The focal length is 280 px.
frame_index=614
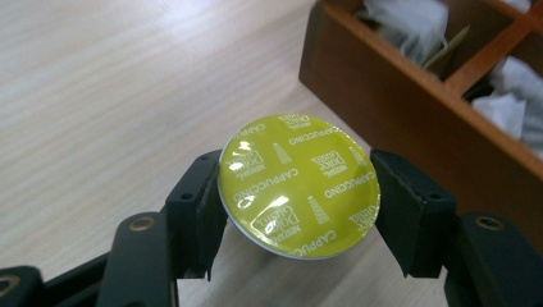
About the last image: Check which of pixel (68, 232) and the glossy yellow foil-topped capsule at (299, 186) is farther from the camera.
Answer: pixel (68, 232)
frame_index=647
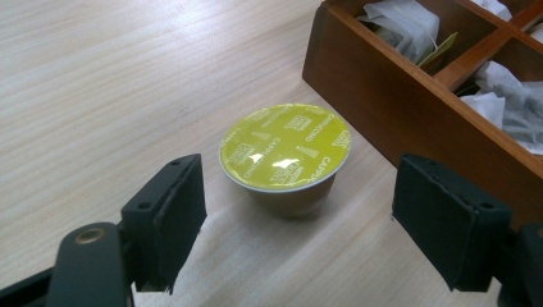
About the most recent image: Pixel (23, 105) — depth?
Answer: 15.4cm
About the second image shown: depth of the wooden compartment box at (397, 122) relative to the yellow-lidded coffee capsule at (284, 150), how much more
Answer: 2.5cm
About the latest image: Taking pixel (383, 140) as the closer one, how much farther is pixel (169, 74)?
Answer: 2.4cm
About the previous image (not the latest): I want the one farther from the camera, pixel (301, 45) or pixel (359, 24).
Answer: pixel (301, 45)
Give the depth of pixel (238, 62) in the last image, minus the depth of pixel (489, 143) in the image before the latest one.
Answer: 8.7cm
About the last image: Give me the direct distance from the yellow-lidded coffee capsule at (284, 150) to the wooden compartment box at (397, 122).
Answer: 6.3cm
